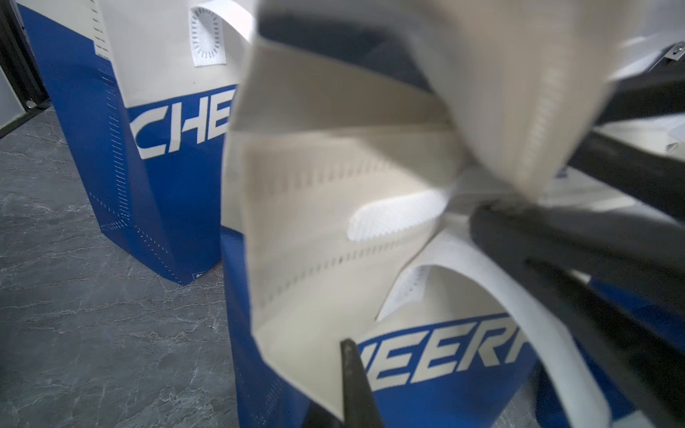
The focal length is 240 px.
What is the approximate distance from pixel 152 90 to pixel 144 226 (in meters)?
0.126

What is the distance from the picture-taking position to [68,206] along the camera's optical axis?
0.277 meters

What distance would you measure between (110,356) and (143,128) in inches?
7.54

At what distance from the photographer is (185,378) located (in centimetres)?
20.9

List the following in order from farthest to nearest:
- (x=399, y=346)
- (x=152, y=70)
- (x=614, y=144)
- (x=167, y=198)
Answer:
(x=167, y=198)
(x=152, y=70)
(x=399, y=346)
(x=614, y=144)

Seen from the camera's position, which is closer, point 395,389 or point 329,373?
point 329,373

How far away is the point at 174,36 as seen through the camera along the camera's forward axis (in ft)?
0.426

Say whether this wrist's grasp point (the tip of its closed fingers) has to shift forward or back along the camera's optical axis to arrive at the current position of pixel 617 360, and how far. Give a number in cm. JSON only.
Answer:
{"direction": "back", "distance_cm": 3.9}

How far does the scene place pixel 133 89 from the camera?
0.405 ft

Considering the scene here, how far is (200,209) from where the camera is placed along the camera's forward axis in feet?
0.671

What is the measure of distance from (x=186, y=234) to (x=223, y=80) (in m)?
0.123

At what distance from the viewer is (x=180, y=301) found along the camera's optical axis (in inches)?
9.73

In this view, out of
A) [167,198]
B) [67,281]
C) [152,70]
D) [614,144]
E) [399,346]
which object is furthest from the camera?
[67,281]

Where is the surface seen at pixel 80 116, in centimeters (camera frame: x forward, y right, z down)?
(17.1, -18.5, -6.7)

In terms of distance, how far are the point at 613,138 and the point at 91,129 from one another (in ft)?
0.927

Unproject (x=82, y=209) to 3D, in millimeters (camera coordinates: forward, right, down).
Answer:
(280, -301, -8)

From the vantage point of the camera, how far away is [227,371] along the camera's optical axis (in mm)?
221

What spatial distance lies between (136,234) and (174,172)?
0.112 meters

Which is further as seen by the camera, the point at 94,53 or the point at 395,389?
the point at 94,53

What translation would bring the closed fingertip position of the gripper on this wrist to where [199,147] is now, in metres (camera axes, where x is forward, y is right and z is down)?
(0.077, -0.101, -0.097)

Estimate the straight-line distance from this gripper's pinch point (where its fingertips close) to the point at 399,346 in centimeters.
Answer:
2.7

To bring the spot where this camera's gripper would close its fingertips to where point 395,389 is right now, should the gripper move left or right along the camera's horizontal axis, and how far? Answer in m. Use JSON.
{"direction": "right", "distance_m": 0.026}

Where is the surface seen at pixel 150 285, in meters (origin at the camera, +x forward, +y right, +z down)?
(0.249, -0.197, 0.068)

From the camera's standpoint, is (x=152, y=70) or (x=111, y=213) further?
(x=111, y=213)

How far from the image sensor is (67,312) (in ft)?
0.701

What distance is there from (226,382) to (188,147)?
0.191m

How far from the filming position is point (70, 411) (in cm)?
17.7
